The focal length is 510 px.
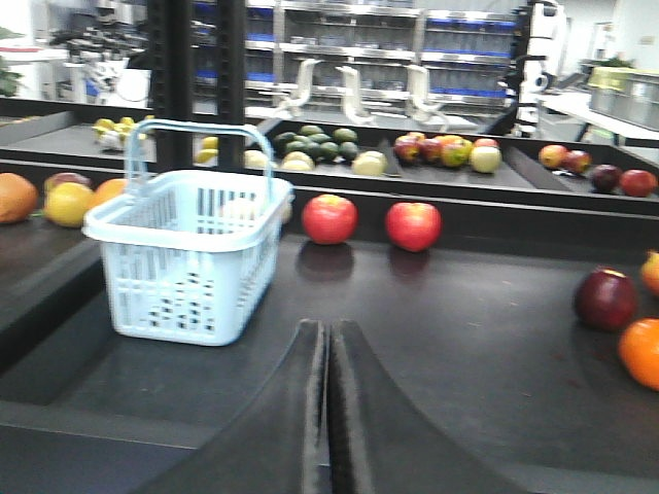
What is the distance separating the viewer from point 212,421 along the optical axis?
49.8 cm

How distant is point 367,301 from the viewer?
75.0 centimetres

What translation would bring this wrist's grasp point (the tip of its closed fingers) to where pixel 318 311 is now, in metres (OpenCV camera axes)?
(-0.011, 0.080, 0.591)

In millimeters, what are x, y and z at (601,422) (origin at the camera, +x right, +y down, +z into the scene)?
(286, 197, 532)

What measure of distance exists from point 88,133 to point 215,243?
1451 mm

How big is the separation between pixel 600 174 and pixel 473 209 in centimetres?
58.6

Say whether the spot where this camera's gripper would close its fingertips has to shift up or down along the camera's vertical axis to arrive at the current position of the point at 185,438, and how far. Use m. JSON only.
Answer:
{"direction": "down", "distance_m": 0.124}

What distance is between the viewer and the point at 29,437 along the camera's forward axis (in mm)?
386

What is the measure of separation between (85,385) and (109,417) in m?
0.160

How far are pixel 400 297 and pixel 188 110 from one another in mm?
632

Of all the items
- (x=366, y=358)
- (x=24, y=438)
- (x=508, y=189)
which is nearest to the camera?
(x=366, y=358)

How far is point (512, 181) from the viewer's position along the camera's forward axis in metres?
1.475

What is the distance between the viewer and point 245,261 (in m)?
0.589

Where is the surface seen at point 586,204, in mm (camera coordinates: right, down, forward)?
(559, -61, 1100)

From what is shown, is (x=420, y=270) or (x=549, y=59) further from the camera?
(x=549, y=59)

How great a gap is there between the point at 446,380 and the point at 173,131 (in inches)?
30.38

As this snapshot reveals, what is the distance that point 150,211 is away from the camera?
712 mm

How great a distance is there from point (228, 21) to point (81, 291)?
1.957 ft

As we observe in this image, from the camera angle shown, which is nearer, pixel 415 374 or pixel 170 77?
pixel 415 374

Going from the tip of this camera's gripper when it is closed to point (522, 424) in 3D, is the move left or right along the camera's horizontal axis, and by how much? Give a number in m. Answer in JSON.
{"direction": "right", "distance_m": 0.199}

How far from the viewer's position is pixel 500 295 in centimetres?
79.0

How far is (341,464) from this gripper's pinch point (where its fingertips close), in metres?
0.033

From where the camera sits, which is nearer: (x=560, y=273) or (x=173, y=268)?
(x=173, y=268)

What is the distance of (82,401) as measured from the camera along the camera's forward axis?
0.513m

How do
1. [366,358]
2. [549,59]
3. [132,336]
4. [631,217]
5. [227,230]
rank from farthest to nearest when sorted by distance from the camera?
[549,59]
[631,217]
[227,230]
[132,336]
[366,358]

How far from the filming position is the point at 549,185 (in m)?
1.337

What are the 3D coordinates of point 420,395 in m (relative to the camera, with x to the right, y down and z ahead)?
(0.102, 0.176, 0.552)
